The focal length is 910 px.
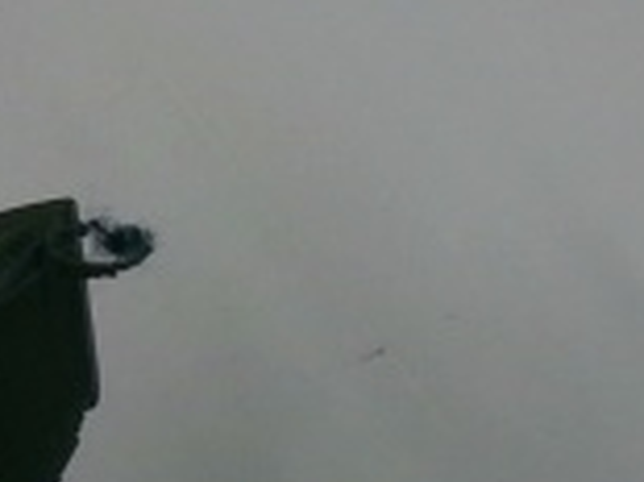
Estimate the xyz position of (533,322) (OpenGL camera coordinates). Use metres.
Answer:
(0.047, -0.018, -0.195)

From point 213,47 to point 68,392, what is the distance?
0.505 ft

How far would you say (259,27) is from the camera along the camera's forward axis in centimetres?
23.3

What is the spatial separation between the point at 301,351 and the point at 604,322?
6.7 cm

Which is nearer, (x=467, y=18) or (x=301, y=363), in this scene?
(x=301, y=363)

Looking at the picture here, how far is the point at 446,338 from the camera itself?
0.192 m

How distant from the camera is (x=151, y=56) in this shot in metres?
0.226

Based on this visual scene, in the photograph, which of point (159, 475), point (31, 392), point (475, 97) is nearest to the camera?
point (31, 392)

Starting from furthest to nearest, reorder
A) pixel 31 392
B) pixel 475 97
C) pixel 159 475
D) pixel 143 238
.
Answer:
pixel 475 97 > pixel 143 238 > pixel 159 475 > pixel 31 392

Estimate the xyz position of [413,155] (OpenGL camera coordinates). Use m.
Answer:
(0.022, 0.021, -0.215)

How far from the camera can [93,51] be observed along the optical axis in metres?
0.225

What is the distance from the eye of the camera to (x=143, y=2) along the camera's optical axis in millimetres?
234

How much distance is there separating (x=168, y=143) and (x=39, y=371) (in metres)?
0.134

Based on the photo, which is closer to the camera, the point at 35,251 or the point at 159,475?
the point at 35,251

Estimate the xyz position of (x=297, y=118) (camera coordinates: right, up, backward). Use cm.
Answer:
(-0.5, 3.0, -21.9)

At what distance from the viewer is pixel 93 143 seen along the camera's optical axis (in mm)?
211

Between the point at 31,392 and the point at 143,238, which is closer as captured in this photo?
the point at 31,392

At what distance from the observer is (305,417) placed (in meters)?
0.182

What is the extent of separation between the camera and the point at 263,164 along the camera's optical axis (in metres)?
0.212

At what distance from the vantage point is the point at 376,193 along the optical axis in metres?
0.210

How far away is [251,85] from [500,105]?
0.062 metres

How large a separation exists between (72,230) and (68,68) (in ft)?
0.471

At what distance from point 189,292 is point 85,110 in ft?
0.176
